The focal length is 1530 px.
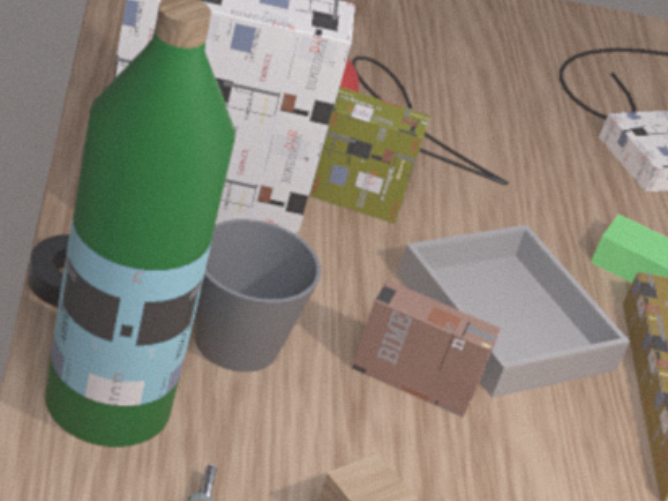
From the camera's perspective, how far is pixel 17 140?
2668mm

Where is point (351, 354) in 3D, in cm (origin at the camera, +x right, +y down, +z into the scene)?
(1.3, 7.7, 113.6)

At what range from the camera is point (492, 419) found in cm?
111.7

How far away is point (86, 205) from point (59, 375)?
0.464ft

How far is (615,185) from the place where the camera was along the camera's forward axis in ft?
4.597

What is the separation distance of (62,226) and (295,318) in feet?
0.721

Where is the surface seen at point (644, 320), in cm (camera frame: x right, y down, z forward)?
(24.1, 5.4, 120.3)

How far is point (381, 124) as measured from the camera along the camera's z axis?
4.018 feet

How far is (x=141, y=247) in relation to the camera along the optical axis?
0.901 meters

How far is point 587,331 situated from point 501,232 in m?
0.107

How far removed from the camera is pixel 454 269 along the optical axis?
4.073 feet

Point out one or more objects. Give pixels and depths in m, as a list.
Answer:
- bottle (140, 235): 0.896 m
- bolt (203, 498): 0.965 m
- block (639, 252): 1.276 m
- box (425, 347): 1.088 m

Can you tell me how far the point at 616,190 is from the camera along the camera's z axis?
4.578 feet

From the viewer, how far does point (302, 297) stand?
104.9 cm
